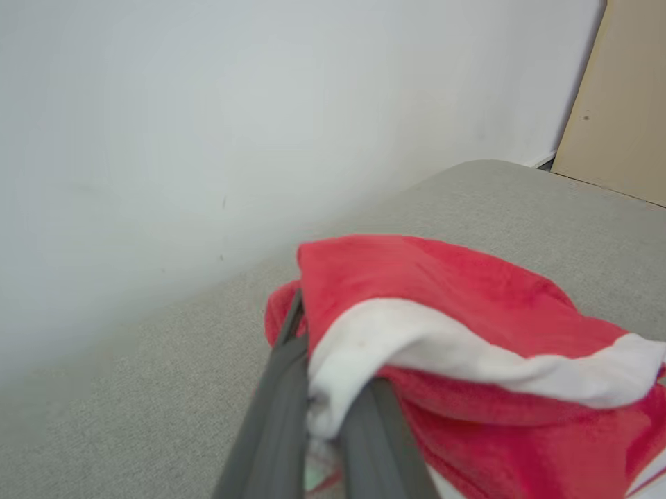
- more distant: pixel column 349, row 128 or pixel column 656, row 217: pixel column 349, row 128
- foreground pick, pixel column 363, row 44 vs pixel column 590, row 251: pixel column 590, row 251
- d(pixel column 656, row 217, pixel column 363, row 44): 46.1 cm
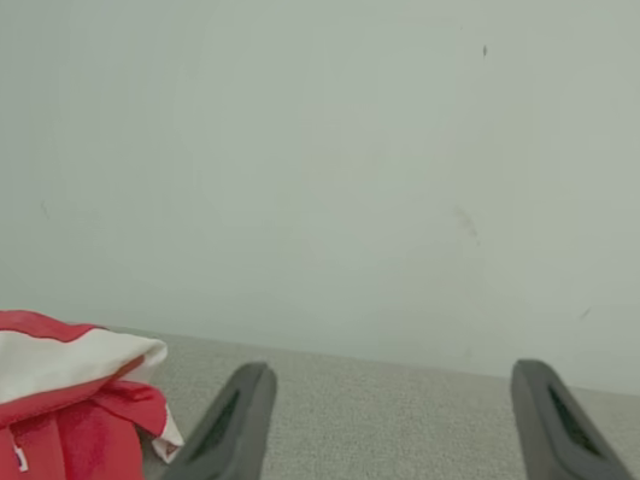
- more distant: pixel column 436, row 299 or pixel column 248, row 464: pixel column 436, row 299
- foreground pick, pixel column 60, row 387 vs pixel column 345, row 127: pixel column 60, row 387
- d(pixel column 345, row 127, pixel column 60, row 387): 39.0 cm
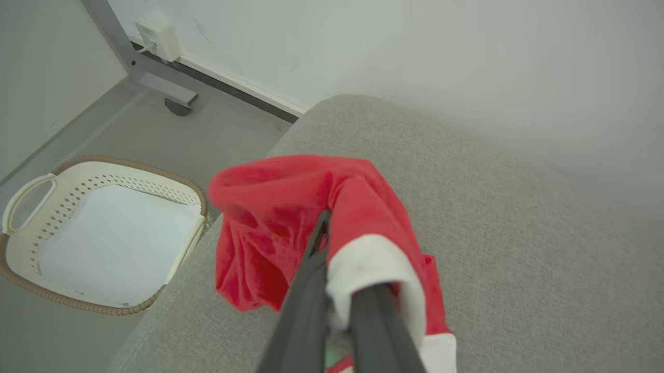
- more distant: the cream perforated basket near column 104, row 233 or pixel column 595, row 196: the cream perforated basket near column 104, row 233
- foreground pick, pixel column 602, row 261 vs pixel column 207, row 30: pixel column 602, row 261
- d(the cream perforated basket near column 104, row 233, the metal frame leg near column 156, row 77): 45.0 cm
